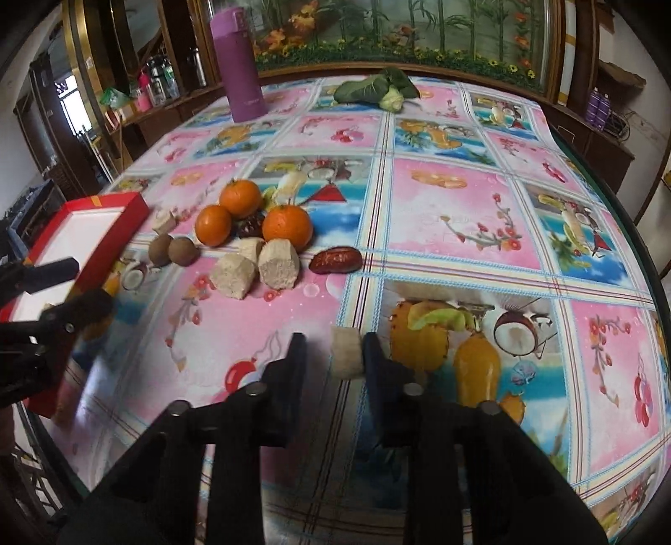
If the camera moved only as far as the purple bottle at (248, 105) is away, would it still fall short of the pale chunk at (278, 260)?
No.

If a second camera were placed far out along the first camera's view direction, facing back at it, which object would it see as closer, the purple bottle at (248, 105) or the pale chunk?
The purple bottle.

